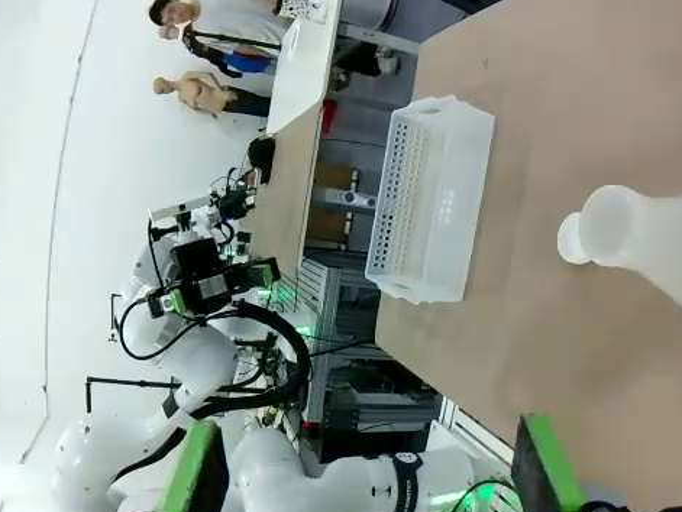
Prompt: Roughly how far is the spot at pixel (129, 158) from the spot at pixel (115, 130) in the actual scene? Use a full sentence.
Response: In the real scene, the spot at pixel (129, 158) and the spot at pixel (115, 130) are separated by 25.1 cm, point to point.

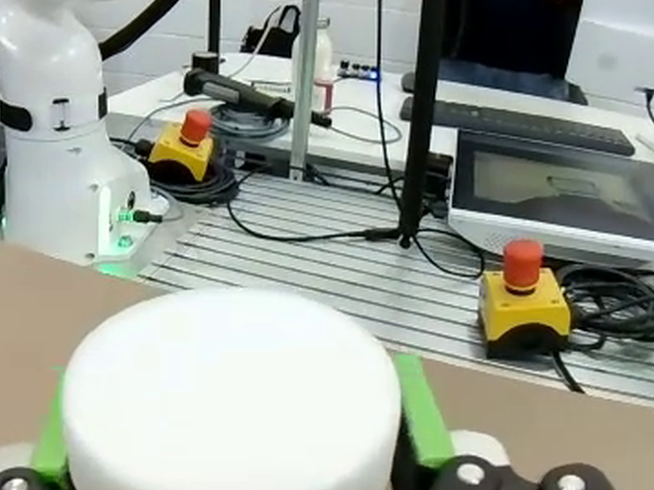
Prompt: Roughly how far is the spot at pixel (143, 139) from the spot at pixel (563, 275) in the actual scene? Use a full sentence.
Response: In the real scene, the spot at pixel (143, 139) and the spot at pixel (563, 275) are separated by 63.6 cm, point to point.

